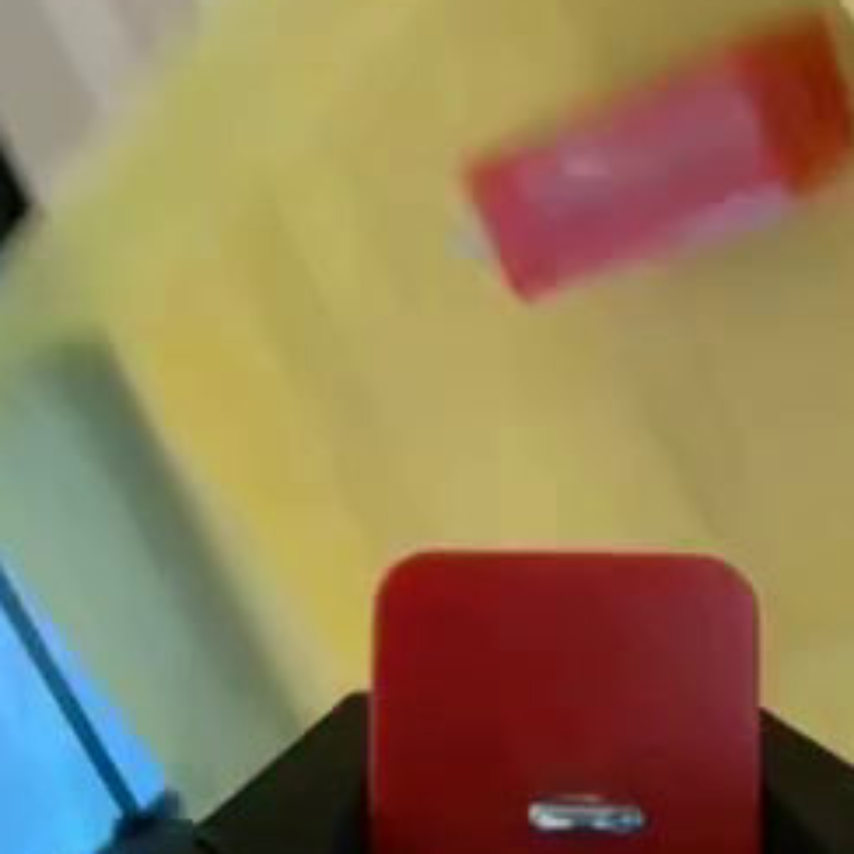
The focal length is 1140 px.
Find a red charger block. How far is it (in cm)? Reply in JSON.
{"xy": [666, 173], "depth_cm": 18.6}
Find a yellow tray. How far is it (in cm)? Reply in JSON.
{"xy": [253, 400], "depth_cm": 32.8}
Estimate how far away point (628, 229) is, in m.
0.194
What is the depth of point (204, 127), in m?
0.292
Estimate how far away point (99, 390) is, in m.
0.359
